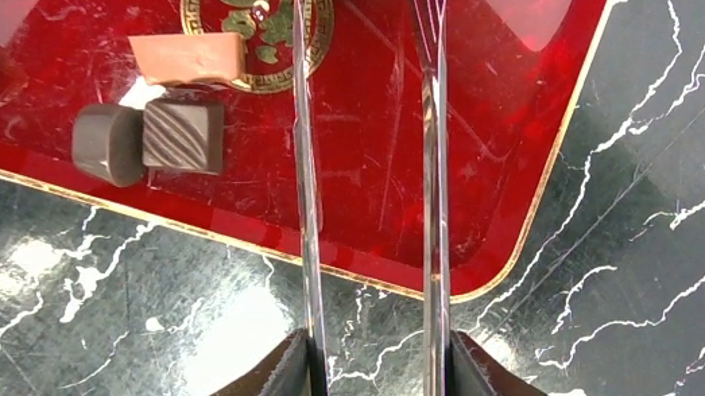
Q: Which way should the camera pan to bring the red tray at (50, 12) to the middle of the frame: left or right?
A: Left.
Q: Measured horizontally, which side edge of the photo is a longer distance from the red tray at (50, 12): right or left?
A: Right.
